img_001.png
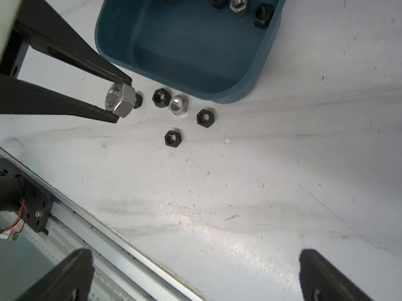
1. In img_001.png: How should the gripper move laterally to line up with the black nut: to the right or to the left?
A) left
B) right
B
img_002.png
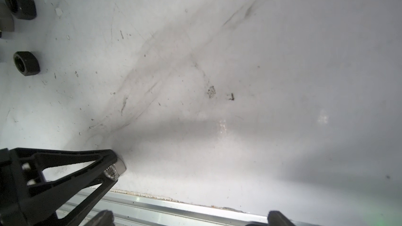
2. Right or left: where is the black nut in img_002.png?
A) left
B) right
A
